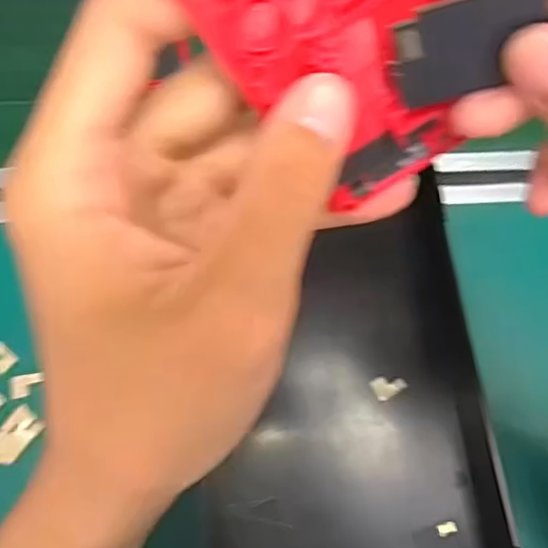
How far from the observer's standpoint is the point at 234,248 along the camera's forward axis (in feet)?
0.463

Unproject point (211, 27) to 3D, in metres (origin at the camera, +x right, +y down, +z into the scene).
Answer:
(-0.015, -0.060, 0.141)

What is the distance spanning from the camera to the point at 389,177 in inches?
7.34

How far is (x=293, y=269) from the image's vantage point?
0.150 meters

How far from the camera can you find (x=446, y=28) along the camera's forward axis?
0.476 ft

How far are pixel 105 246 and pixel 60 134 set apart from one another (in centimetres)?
2.7

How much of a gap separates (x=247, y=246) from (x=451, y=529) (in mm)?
295

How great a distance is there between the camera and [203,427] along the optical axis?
15.3 centimetres

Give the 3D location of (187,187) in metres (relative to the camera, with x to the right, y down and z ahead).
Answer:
(-0.025, -0.027, 0.180)

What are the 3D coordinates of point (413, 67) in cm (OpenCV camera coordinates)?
(3.7, -5.5, 15.5)

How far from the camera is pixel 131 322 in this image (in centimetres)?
14.5

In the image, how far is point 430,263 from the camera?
378mm

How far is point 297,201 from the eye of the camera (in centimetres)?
14.8

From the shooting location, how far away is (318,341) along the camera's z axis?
1.863 feet

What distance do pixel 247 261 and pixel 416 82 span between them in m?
0.067
